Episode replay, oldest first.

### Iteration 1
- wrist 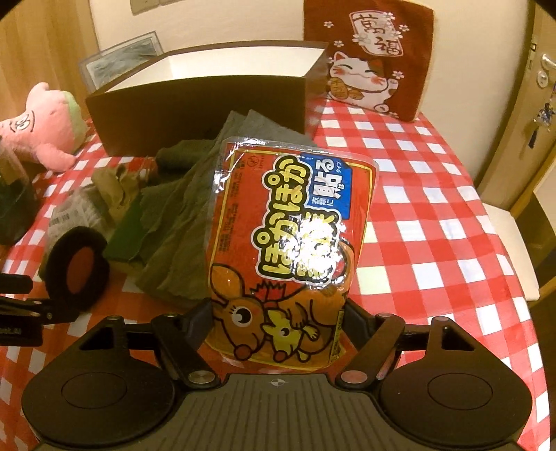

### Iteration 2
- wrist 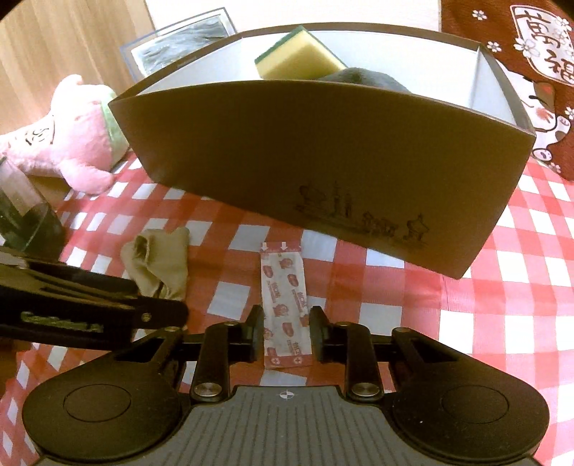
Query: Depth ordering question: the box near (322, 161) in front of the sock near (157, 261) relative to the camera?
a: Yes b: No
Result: a
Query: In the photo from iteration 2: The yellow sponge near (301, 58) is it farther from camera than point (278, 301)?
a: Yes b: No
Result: a
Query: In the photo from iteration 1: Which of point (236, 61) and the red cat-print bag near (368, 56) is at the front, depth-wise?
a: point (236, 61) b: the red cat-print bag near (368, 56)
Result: b
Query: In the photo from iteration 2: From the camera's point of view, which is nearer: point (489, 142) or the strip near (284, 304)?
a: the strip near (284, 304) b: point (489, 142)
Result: b
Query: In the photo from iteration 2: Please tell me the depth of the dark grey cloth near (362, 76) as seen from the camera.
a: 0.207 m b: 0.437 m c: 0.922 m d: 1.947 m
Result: a
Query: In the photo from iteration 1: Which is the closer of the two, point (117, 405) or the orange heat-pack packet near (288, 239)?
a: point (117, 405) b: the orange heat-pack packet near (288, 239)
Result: a
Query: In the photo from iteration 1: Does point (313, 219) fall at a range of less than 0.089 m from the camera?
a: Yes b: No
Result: b
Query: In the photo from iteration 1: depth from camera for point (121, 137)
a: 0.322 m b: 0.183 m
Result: a
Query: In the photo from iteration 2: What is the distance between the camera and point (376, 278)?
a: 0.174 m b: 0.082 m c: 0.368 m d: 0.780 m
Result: a
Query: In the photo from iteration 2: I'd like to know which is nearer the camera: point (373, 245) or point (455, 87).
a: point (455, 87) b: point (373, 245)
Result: b
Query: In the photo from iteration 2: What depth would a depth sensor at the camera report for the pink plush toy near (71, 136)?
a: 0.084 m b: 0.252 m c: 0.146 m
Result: b
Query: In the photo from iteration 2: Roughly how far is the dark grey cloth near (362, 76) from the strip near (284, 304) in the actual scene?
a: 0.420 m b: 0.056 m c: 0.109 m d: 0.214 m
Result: d
